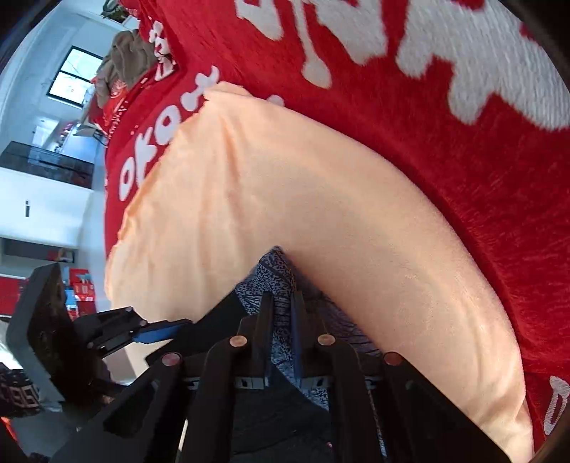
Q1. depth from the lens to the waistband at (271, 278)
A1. 150 millimeters

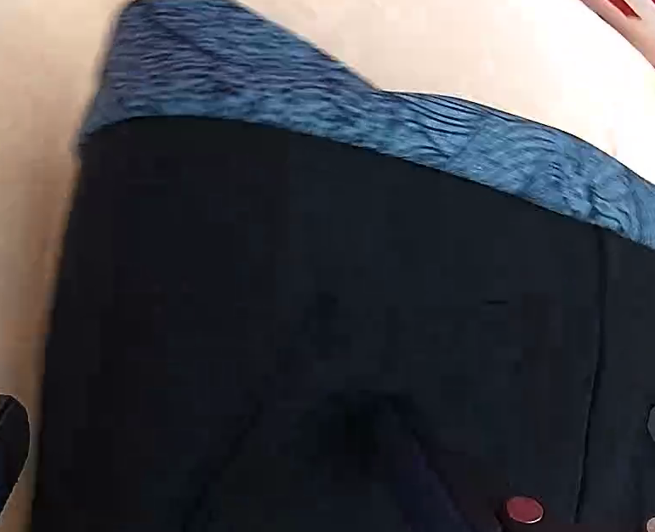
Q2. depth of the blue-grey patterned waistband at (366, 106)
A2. 113 millimeters

